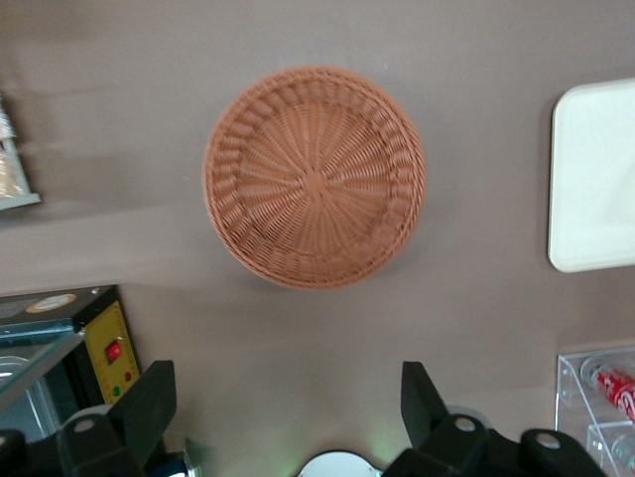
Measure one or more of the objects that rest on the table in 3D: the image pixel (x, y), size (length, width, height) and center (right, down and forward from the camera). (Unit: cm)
1. round wicker basket: [315, 177]; [28.2, 28.0, 6.0]; [-0.4, -7.5, 53.1] cm

